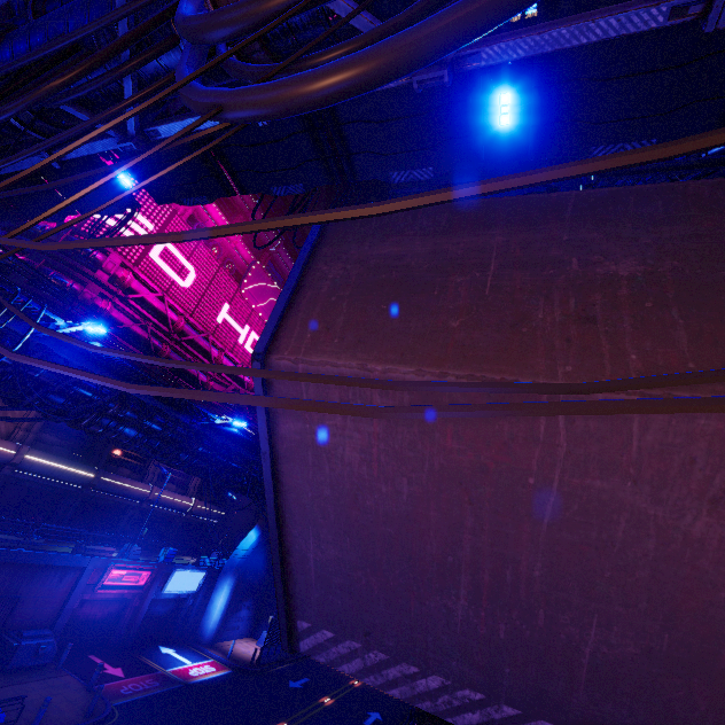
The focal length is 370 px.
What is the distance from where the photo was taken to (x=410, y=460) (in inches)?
164

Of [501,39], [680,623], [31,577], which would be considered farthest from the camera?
[31,577]

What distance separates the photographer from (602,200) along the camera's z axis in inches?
169

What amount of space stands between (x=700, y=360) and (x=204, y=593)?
34944mm

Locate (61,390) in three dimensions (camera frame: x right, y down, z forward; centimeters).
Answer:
(-1145, 108, 1399)

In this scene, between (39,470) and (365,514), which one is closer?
(365,514)

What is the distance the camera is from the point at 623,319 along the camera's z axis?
3.48 metres

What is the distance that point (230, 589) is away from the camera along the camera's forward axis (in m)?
28.6

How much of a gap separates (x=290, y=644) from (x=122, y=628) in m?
25.5

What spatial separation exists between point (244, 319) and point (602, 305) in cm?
3610

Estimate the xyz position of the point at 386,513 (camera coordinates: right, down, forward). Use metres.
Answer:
(0.29, 1.85, 4.48)

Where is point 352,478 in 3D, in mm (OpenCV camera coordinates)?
(-121, 1449, 4558)

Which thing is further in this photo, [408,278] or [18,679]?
[18,679]

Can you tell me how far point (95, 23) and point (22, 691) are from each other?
955 inches

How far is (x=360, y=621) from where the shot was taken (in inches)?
201

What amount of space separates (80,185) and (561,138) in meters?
18.0

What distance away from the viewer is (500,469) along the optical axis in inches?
148

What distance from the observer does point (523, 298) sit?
3934mm

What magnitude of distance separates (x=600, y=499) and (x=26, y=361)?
4.35m

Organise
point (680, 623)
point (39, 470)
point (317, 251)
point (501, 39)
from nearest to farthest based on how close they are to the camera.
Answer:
1. point (680, 623)
2. point (501, 39)
3. point (317, 251)
4. point (39, 470)

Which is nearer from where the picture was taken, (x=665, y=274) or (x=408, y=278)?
(x=665, y=274)

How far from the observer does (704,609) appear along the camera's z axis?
3.30 meters

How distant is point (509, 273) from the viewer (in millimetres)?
4162
